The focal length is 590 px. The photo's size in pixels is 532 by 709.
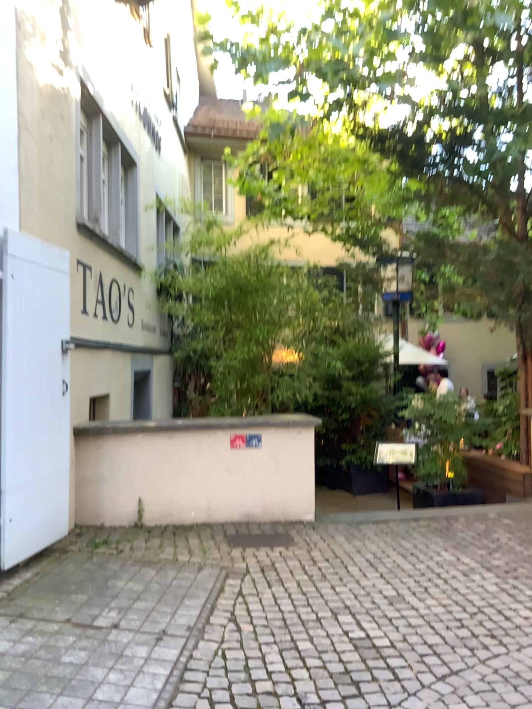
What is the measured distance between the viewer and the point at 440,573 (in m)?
4.07

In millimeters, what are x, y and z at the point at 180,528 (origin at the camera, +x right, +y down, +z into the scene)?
(-676, 1455, 4727)

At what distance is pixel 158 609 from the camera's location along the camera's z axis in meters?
3.29

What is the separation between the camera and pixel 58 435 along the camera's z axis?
401 cm

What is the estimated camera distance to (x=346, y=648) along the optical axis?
2975 mm

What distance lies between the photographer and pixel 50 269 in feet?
12.6

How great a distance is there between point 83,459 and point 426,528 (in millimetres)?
2843

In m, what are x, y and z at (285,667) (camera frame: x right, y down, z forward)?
(0.09, 1.48, 2.73)

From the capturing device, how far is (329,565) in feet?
13.7

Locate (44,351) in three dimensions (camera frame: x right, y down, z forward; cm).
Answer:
(-143, 3, 383)

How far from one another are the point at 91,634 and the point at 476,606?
87.2 inches

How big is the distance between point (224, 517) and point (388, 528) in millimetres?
1375

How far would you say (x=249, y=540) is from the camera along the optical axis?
4590 millimetres

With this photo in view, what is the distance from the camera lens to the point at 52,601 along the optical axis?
333cm

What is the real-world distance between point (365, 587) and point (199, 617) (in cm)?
117

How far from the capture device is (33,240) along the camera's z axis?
3.75 meters
